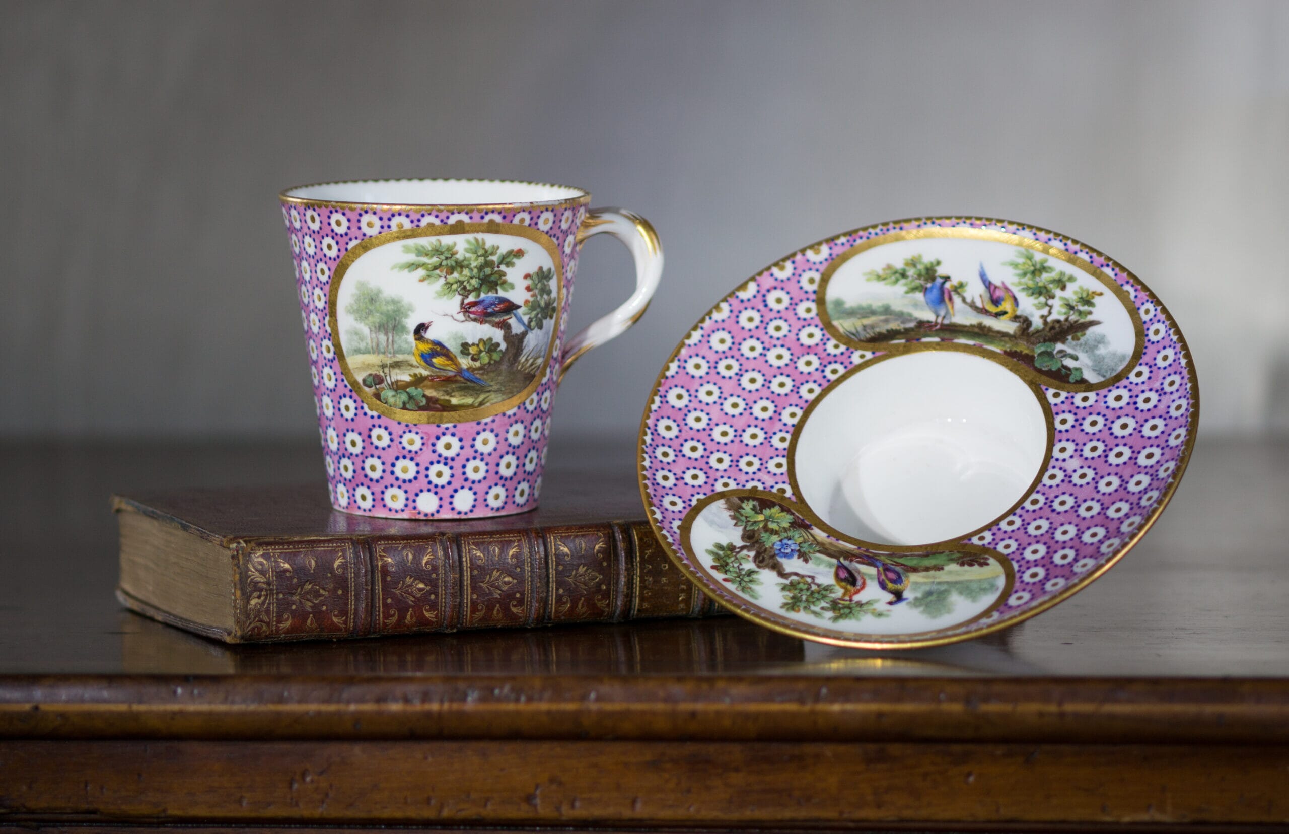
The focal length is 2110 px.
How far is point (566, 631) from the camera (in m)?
0.520
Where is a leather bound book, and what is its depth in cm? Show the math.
Position in the image: (390, 566)
Edge pixels: (123, 561), (710, 602)
Size in the image = √((710 - 123)² + (602 - 561)²) = 588 px
True size ≈ 14.5 cm
Distance from the camera = focal length × true size / size in the image = 2110 × 14.5 / 588 = 52.0 cm
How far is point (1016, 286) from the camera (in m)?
0.504
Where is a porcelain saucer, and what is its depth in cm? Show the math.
Position in the image: (918, 431)
Edge pixels: (643, 496), (1193, 369)
Size in the image = √((1193 - 643)² + (496 - 369)²) = 564 px
True size ≈ 13.6 cm
Distance from the camera = focal length × true size / size in the image = 2110 × 13.6 / 564 = 50.9 cm
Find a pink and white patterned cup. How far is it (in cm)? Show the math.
Position in the image: (445, 334)
Edge pixels: (383, 514), (499, 182)
Size in the image = √((499 - 383)² + (514 - 182)²) = 352 px
True size ≈ 8.9 cm
Distance from the camera = focal length × true size / size in the image = 2110 × 8.9 / 352 = 53.3 cm
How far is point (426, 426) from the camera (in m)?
0.534
